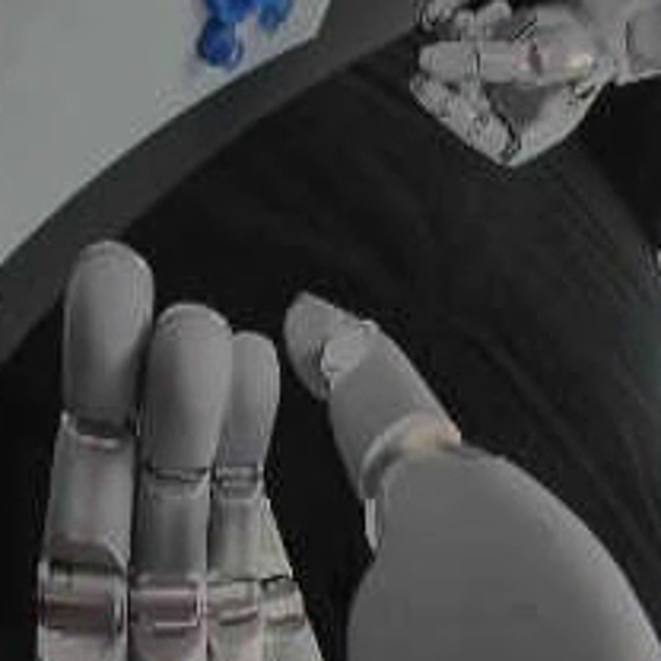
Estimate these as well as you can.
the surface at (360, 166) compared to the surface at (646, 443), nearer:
The surface at (360, 166).
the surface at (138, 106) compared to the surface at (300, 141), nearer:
The surface at (138, 106).
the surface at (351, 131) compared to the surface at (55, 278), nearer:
The surface at (55, 278).
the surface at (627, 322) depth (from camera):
159 cm.
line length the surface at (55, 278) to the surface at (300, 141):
89 cm.
